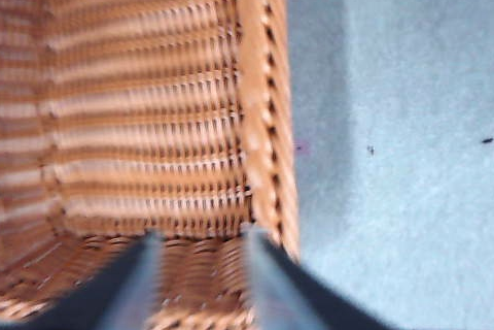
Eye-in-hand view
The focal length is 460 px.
Projected onto the approach axis, the distance from the fingertips to the basket seen at x=110, y=78 comes to 16.4 cm.
To point right at the basket seen at x=110, y=78, I need to shift 6.0 cm to the left and 1.0 cm up.
